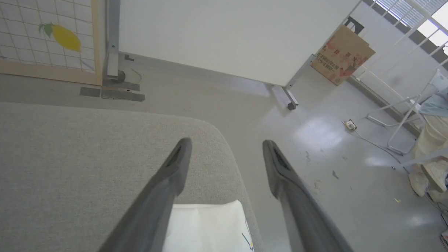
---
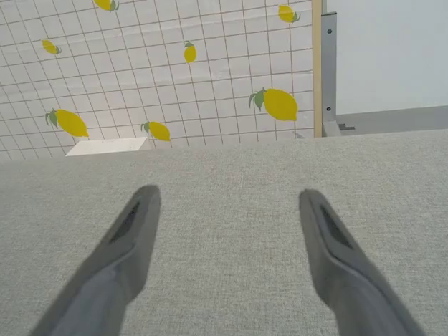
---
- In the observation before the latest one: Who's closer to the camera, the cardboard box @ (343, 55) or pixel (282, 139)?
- Pixel (282, 139)
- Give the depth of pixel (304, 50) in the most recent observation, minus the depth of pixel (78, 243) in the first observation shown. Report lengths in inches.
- 24.3 inches
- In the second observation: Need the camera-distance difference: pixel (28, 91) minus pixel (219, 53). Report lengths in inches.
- About 5.1 inches
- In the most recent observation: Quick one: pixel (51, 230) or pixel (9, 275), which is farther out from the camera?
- Pixel (51, 230)
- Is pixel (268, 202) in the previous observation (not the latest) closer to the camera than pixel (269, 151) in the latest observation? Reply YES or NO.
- NO
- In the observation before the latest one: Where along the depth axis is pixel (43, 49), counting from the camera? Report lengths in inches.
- About 23.5 inches
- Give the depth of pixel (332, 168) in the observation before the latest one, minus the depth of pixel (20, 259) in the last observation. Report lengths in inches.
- 33.2 inches
